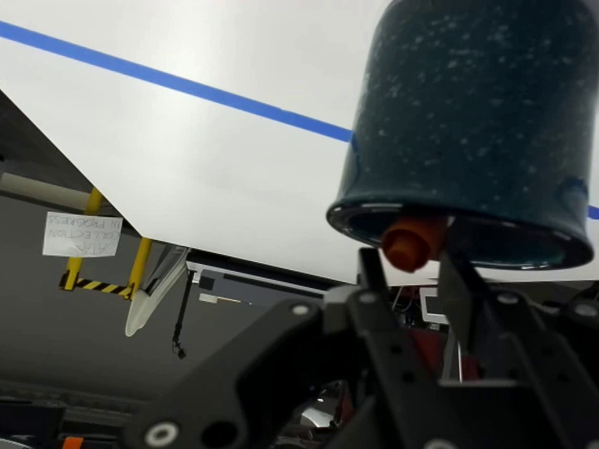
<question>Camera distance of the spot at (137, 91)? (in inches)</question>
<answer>I'd say 14.0 inches.</answer>
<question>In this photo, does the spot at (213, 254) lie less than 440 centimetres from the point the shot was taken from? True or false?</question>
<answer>true</answer>
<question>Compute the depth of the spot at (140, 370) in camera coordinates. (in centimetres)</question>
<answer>Looks like 523.8 centimetres.</answer>
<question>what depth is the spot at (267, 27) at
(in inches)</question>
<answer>It's roughly 9.3 inches from the lens.</answer>
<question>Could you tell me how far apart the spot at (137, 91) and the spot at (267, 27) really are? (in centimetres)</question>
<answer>Just about 16.0 centimetres.</answer>
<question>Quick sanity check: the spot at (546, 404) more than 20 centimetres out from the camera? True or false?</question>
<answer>false</answer>
